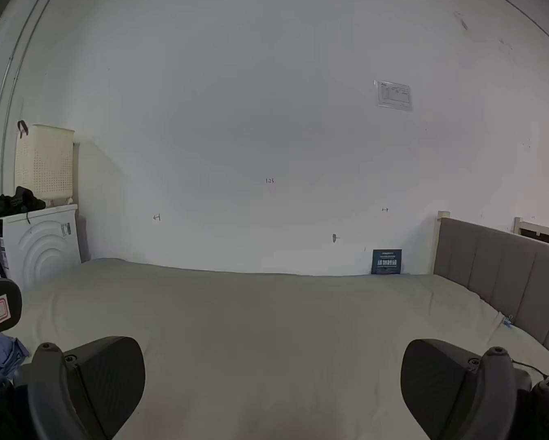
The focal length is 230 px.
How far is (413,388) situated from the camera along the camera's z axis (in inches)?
2.70

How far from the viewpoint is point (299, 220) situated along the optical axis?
116.3 centimetres

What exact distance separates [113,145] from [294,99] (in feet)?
3.681

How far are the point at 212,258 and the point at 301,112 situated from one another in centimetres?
89.5

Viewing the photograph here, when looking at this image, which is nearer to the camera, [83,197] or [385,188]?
[385,188]

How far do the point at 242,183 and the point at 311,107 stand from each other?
525 millimetres

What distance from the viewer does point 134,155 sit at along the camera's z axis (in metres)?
1.173

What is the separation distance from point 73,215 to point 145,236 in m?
0.531

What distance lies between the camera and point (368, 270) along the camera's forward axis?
1172 mm

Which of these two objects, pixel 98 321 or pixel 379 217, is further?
pixel 379 217

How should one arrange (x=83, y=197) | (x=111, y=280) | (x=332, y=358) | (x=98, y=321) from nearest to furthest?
1. (x=332, y=358)
2. (x=98, y=321)
3. (x=111, y=280)
4. (x=83, y=197)

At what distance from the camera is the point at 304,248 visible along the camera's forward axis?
117.8cm

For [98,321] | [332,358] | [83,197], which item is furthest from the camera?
[83,197]

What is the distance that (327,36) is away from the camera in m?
1.017

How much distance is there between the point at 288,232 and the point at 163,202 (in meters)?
0.713

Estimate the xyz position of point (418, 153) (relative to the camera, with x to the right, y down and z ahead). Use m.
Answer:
(0.781, -0.367, 1.075)

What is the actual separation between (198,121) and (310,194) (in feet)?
2.318

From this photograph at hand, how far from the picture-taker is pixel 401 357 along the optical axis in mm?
467

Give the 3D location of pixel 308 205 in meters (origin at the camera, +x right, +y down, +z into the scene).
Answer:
(0.173, -0.072, 1.152)

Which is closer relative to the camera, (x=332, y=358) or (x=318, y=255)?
(x=332, y=358)

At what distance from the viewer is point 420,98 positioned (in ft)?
3.385

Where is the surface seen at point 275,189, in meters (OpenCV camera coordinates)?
(0.005, -0.151, 1.151)

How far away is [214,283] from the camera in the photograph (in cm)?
100.2
